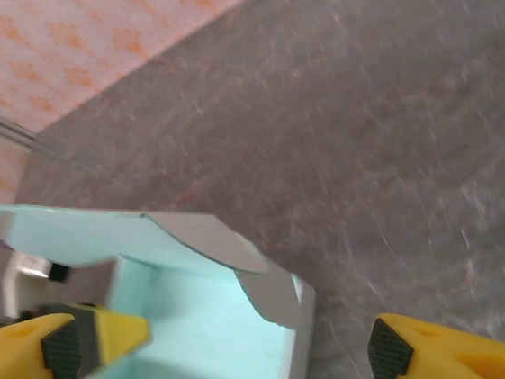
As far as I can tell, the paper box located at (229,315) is 271 mm from the camera.
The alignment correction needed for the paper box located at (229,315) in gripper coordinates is 5 mm right and 128 mm down.
